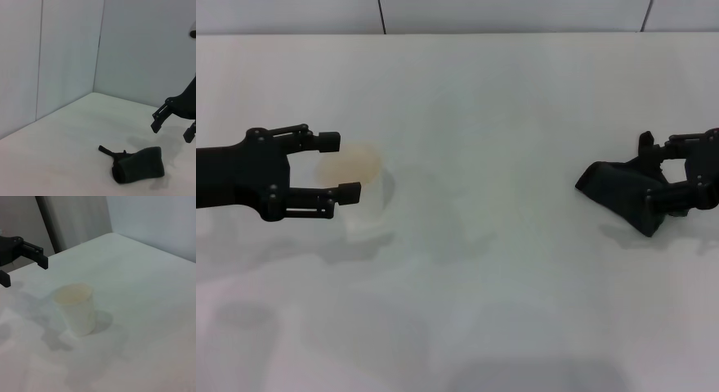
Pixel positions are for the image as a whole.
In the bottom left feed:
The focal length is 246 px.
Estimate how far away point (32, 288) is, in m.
0.674
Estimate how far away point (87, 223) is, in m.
1.280
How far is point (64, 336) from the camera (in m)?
0.479
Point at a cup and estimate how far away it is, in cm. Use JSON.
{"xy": [75, 308], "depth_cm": 42.5}
